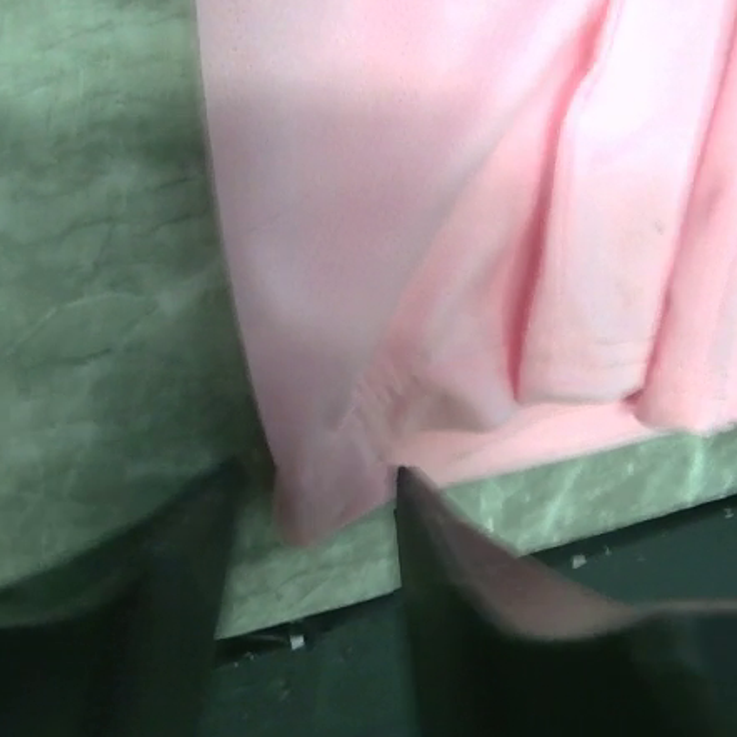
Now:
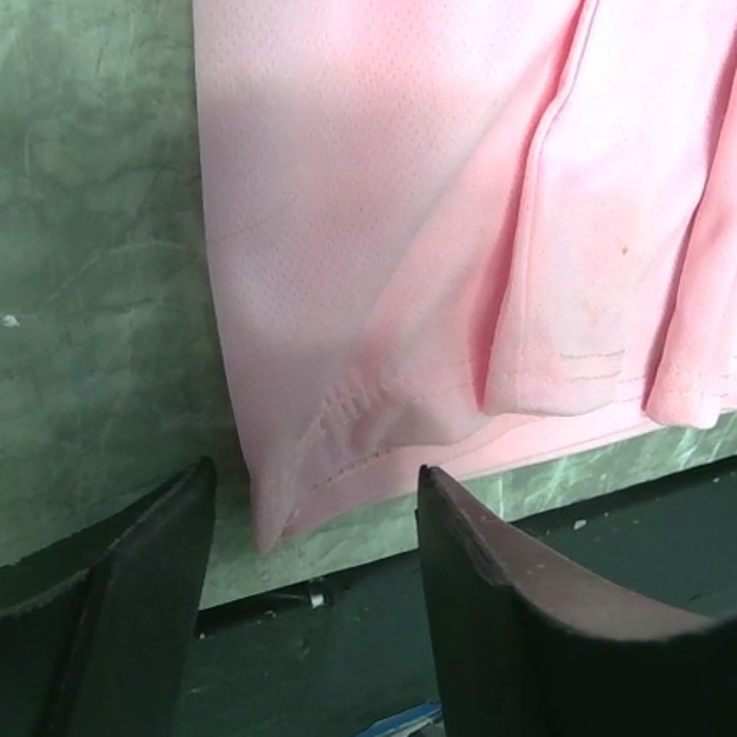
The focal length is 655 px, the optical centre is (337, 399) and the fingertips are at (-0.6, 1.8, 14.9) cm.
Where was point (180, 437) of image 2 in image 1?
[147, 484]
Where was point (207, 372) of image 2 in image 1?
[172, 421]
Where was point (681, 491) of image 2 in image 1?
[690, 525]
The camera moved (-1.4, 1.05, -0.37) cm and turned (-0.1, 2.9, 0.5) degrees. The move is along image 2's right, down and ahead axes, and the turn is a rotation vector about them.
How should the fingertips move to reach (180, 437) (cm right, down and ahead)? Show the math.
Match in image 1: (147, 484)
Lens distortion: small
With the camera's turn undone = (147, 484) rotated by (0.1, -2.9, -0.5) degrees = (111, 486)
Disparity in x = 111 − 180 = -69 px
Pixels from centre = 111 − 337 = -226 px
Depth = (focal length × move right − pixels from centre × move ahead) / disparity = (655 × (-1.4) − (-226) × (-0.37)) / (-69) = (-917 − 83.62) / (-69) = -1000.62 / (-69) = 14.5 cm
Right of the camera = (x − centre x) × depth / focal length = (180 − 337) × 14.5 / 655 = -3.5 cm
Down from the camera = (y − centre y) × depth / focal length = (437 − 399) × 14.5 / 655 = 0.8 cm
From the fingertips = (right, down, depth) − fingertips = (-3.5, 0.8, 14.5) − (-0.6, 1.8, 14.9) = (-2.9, -1.0, -0.4) cm
Between the fingers? maybe
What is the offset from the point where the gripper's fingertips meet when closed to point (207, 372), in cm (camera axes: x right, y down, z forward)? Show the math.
Match in image 1: (172, 421)
Lens distortion: small
With the camera's turn undone = (172, 421) rotated by (0.1, -2.9, -0.5) degrees = (136, 422)
Disparity in x = 136 − 207 = -71 px
Pixels from centre = 136 − 337 = -201 px
Depth = (focal length × move right − pixels from centre × move ahead) / disparity = (655 × (-1.4) − (-201) × (-0.37)) / (-71) = (-917 − 74.37) / (-71) = -991.37 / (-71) = 14.0 cm
Right of the camera = (x − centre x) × depth / focal length = (207 − 337) × 14.0 / 655 = -2.8 cm
Down from the camera = (y − centre y) × depth / focal length = (372 − 399) × 14.0 / 655 = -0.6 cm
From the fingertips = (right, down, depth) − fingertips = (-2.8, -0.6, 14.0) − (-0.6, 1.8, 14.9) = (-2.2, -2.4, -0.9) cm
Between the fingers? no
